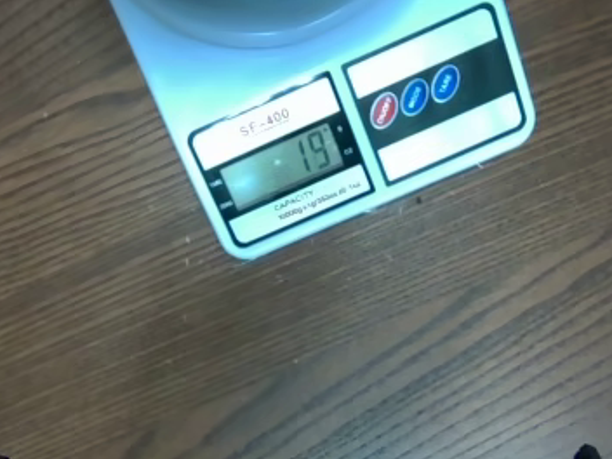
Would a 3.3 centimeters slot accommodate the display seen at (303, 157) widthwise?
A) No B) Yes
B
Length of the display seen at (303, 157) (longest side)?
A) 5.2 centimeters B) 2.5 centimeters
A
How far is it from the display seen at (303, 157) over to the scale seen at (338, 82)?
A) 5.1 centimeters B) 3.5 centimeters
B
